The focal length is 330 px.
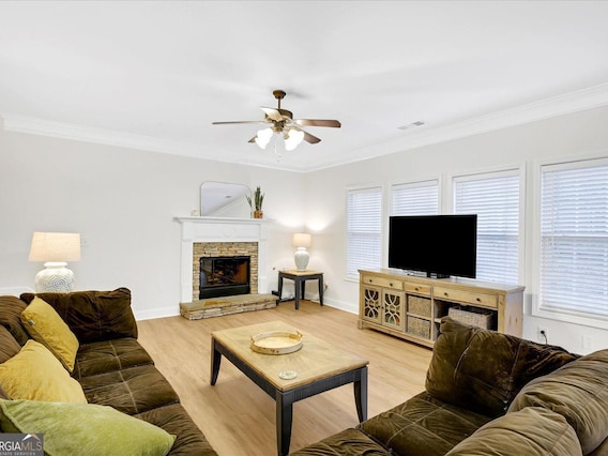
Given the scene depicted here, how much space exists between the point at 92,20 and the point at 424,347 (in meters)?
4.28

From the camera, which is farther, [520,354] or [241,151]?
[241,151]

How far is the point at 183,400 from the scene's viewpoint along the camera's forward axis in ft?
8.87

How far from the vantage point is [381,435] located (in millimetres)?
1540

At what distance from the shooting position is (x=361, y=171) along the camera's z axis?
547 cm

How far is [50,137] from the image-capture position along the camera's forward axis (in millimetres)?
4488

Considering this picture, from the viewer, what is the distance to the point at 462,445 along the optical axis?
2.86 feet

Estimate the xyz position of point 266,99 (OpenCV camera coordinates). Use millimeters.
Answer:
(-381, -1311, 3422)

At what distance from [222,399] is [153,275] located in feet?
9.81

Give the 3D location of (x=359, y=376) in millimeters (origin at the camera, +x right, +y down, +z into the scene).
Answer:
(379, 1013, 2275)

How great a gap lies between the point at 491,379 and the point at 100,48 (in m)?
3.39

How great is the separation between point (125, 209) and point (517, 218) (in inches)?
201

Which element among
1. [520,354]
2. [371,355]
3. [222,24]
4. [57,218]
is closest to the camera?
[520,354]

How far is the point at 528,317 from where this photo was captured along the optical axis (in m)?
3.45

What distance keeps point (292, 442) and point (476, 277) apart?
2.88 metres

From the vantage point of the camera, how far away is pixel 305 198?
6.79 m

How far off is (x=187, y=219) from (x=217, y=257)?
83 cm

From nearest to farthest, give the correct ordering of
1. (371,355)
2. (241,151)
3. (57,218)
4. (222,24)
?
(222,24)
(371,355)
(57,218)
(241,151)

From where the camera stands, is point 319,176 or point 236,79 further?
point 319,176

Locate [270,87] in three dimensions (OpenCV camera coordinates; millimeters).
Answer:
(-311, -1317, 3149)

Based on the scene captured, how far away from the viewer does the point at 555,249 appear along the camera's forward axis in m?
3.29

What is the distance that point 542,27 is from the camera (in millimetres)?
2140

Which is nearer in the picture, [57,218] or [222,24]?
[222,24]
